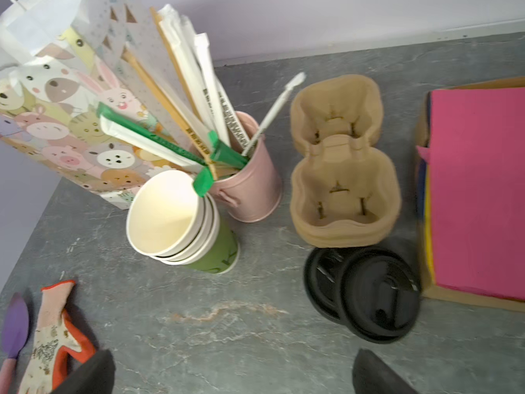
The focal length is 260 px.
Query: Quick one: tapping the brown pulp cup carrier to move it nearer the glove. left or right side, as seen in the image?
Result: Right.
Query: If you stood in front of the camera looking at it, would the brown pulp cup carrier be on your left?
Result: Yes.
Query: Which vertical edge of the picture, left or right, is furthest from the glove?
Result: Right.
